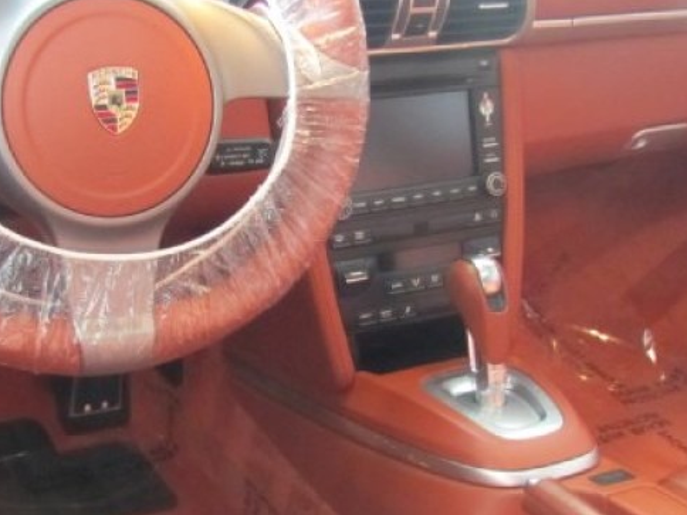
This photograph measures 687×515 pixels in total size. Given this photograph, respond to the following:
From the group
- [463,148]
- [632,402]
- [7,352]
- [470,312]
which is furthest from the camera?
[632,402]

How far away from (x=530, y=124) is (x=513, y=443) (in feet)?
1.99

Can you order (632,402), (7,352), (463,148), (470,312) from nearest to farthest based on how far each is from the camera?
(7,352) → (470,312) → (463,148) → (632,402)

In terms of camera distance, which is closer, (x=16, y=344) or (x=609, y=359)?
(x=16, y=344)

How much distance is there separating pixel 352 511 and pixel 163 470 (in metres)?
0.41

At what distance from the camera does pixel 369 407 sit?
5.03ft

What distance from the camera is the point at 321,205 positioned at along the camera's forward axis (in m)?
1.09

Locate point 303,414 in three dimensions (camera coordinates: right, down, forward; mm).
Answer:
(-57, 220, 1665)

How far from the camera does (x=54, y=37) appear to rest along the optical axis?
0.94 metres

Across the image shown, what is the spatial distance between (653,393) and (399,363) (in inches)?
32.2

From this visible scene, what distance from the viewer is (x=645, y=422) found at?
2.20 m

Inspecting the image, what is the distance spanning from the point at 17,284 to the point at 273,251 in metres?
0.23

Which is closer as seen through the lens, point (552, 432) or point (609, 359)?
point (552, 432)

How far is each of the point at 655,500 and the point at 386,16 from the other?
0.67m

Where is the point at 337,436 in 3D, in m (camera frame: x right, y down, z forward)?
(-0.01, 0.24, 1.60)

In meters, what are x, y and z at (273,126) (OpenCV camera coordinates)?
(-0.07, -0.14, 1.27)

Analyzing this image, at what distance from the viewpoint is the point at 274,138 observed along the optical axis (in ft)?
4.27

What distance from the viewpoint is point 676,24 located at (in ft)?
6.25

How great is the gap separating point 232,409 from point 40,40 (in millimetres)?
1000

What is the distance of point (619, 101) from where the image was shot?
1919mm

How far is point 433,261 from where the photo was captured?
65.2 inches

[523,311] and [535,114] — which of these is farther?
[523,311]

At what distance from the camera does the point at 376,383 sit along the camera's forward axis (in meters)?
1.54
